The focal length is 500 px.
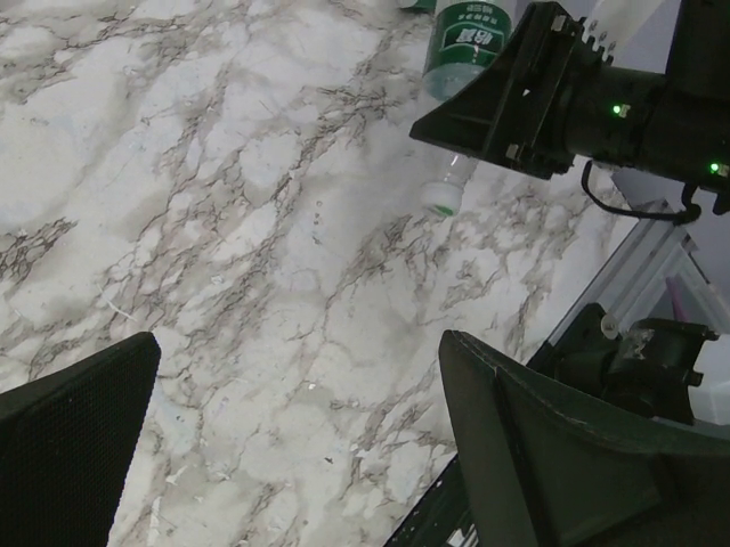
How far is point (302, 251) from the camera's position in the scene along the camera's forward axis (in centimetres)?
44.8

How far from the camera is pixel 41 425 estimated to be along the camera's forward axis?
0.082m

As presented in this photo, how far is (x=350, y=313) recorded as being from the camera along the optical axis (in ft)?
1.510

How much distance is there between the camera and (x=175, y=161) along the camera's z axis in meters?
0.405

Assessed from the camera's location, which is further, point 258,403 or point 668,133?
point 258,403

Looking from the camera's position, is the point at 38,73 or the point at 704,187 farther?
the point at 38,73

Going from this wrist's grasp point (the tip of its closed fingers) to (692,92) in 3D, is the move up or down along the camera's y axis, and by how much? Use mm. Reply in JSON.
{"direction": "up", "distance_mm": 113}

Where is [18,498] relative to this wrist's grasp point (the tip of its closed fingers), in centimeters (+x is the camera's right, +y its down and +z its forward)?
(-3.6, 1.7, -7.2)

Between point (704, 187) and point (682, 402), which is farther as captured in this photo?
point (682, 402)

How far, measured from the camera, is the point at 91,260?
362mm

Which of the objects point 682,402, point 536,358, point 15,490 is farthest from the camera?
point 536,358

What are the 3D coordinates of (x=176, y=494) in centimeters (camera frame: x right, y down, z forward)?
(-14.5, 16.9, 36.4)

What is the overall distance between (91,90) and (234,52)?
0.434ft

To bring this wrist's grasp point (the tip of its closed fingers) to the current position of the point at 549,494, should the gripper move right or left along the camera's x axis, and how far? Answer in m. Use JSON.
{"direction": "right", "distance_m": 0.051}

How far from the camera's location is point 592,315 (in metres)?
0.604

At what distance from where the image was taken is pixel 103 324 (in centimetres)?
35.8

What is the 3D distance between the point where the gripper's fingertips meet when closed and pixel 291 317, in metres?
0.288

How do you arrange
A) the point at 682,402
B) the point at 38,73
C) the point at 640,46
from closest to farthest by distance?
the point at 38,73, the point at 682,402, the point at 640,46

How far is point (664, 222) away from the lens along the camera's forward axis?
0.705 metres

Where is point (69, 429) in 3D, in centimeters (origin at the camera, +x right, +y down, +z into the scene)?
(-5.8, 3.0, 9.1)

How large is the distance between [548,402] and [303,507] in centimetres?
37.1

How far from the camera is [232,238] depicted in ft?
1.372

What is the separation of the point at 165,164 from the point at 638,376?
0.451 metres

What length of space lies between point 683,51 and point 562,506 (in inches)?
10.52

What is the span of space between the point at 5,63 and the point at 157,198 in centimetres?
15.1

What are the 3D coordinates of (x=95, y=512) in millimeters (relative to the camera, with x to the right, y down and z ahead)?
(-59, 53, 102)

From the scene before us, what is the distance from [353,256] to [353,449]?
0.176m
